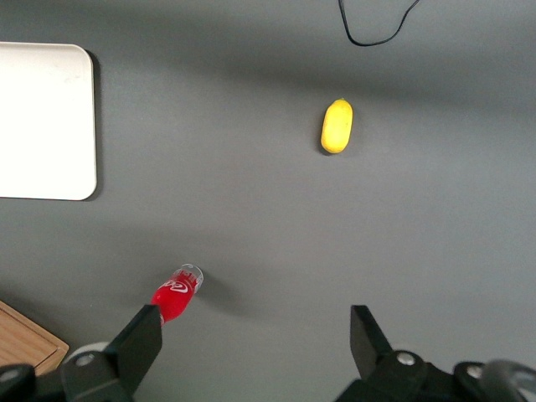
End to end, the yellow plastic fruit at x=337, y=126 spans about 3 in.
